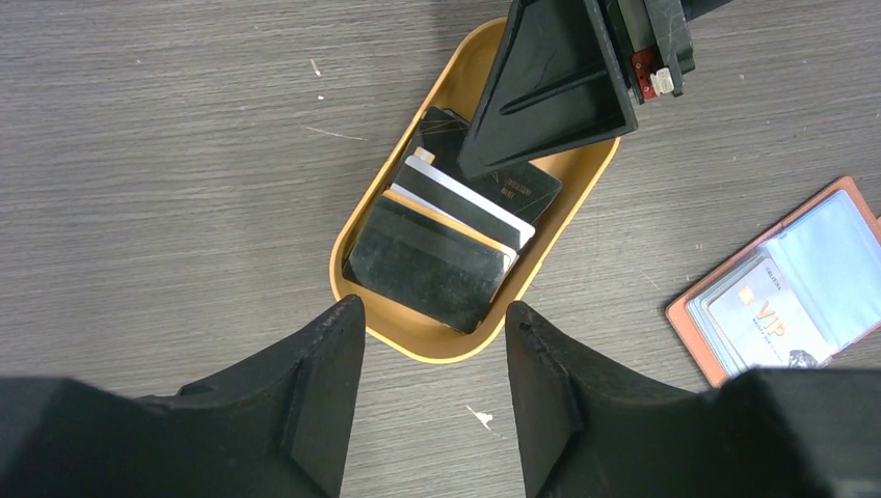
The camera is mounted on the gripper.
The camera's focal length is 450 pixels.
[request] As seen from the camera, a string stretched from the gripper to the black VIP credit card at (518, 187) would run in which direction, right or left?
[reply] right
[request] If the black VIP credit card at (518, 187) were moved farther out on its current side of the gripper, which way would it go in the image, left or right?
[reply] right
